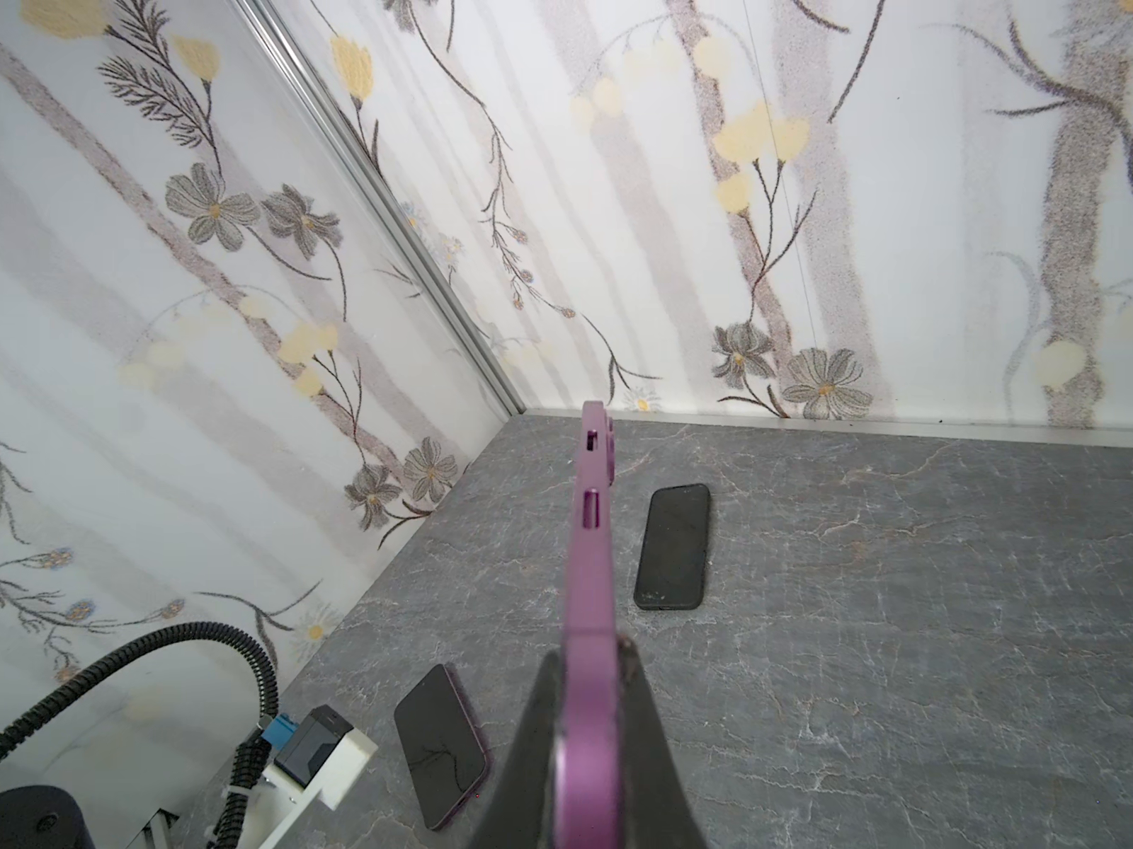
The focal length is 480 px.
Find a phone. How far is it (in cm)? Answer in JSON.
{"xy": [672, 564], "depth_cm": 52.2}
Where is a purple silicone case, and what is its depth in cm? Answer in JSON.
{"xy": [587, 747], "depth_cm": 6.9}
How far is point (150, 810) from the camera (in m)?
0.599
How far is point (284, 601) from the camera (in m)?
0.711
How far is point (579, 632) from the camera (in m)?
0.085
